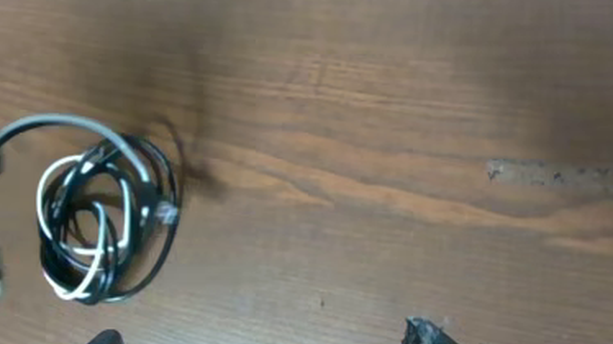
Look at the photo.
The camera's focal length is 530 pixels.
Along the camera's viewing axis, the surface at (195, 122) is 42.6 cm out.
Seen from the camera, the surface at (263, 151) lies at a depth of 41.0 cm.
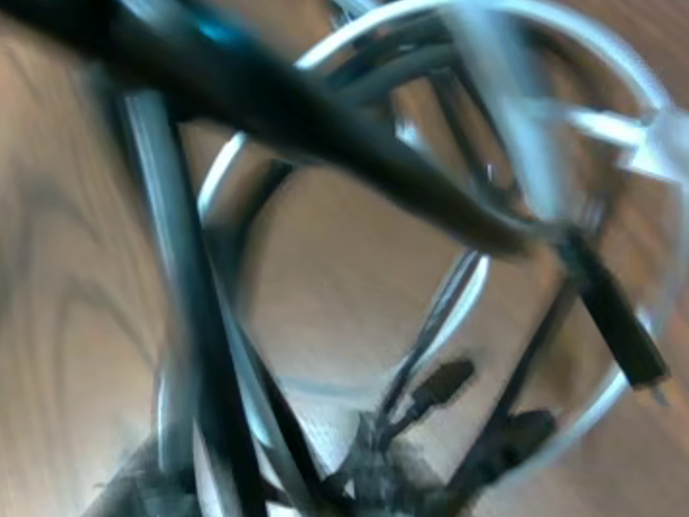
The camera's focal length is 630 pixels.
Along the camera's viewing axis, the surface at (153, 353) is 34.1 cm out.
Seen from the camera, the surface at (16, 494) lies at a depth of 34.5 cm.
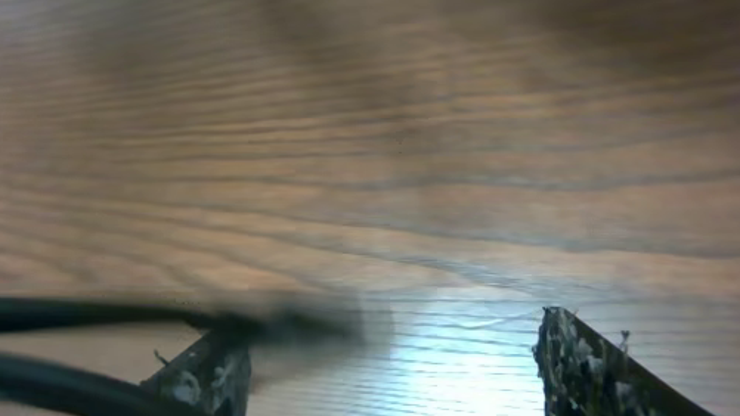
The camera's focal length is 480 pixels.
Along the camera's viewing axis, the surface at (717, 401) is 18.5 cm out.
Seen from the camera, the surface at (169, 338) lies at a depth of 29.6 cm.
